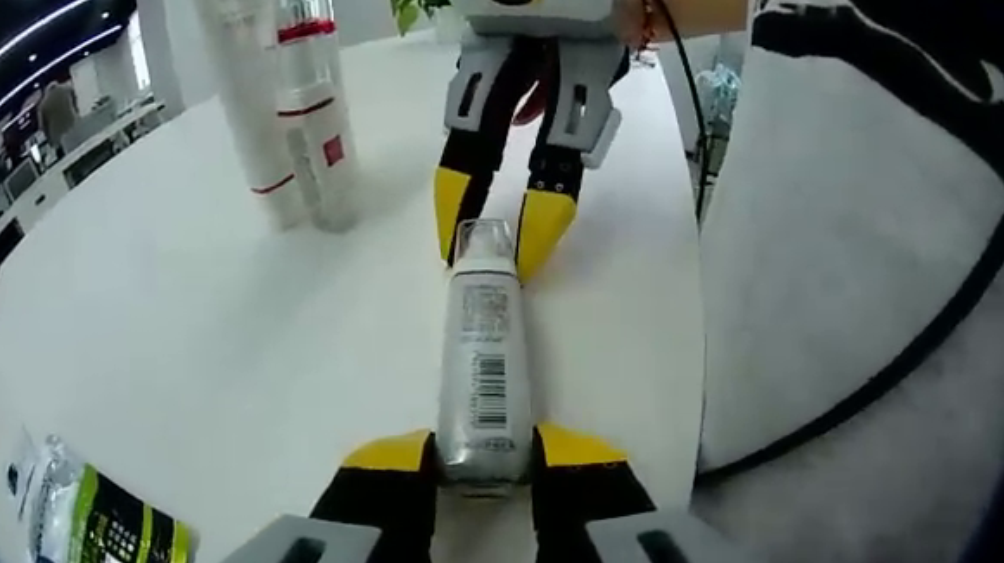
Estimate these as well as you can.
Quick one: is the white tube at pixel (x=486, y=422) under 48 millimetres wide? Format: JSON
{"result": true}

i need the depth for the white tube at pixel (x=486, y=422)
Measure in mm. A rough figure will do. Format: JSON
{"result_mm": 100}

